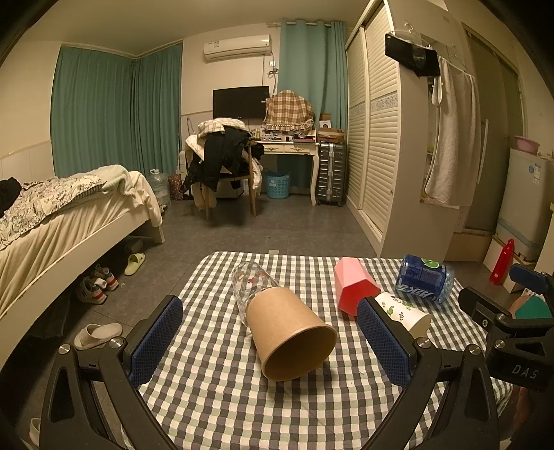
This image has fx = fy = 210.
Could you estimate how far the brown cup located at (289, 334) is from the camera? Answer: That's 0.180m.
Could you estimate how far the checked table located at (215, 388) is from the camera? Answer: That's 0.192m.
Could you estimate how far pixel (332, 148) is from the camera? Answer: That's 2.058m.
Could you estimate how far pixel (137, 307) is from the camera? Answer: That's 0.932m.
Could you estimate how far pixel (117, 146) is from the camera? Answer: That's 2.398m.
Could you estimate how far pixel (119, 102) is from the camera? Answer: That's 2.145m.
